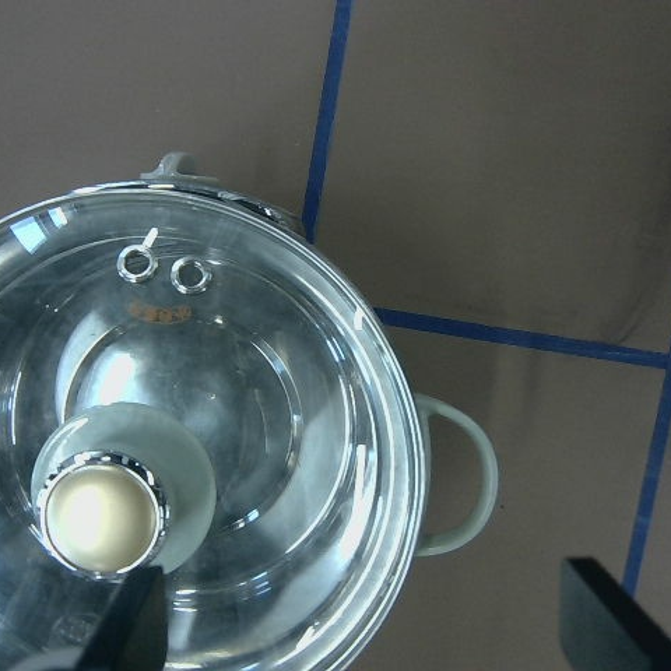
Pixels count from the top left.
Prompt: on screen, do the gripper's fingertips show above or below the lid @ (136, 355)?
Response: Below

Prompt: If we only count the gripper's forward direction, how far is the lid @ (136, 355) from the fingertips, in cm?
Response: 18.8 centimetres

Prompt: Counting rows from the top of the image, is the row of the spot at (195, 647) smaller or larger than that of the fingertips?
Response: Larger

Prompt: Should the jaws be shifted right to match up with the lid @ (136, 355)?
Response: No

